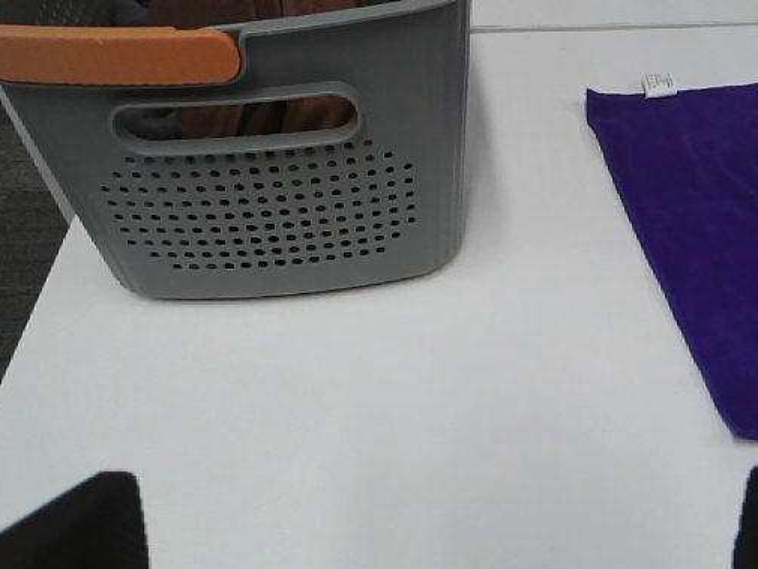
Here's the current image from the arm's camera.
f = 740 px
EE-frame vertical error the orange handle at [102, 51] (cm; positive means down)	-7
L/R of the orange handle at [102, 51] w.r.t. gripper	left
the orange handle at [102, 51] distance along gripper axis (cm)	25
